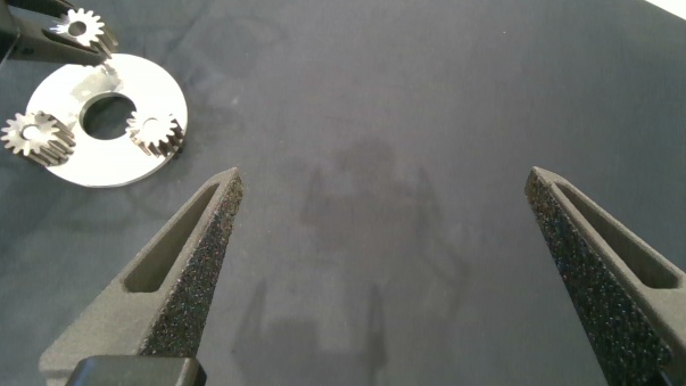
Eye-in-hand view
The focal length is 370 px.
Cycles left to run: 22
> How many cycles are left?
There are 22 cycles left to run.
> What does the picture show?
Open gripper fingers face a dark surface, while three small metal gears sit at a round plate with a central hole at the upper left, one of them by another dark gripper.
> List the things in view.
Metal gears, round plate, gripper fingers, dark tabletop
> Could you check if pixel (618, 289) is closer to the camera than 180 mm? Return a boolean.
True
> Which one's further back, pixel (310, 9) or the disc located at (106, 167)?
pixel (310, 9)
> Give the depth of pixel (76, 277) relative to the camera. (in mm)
316
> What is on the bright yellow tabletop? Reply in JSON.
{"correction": "The tabletop is dark grey, not bright yellow", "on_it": ["round metal plate", "small metal gears"]}
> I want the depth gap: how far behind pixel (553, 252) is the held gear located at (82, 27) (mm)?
193
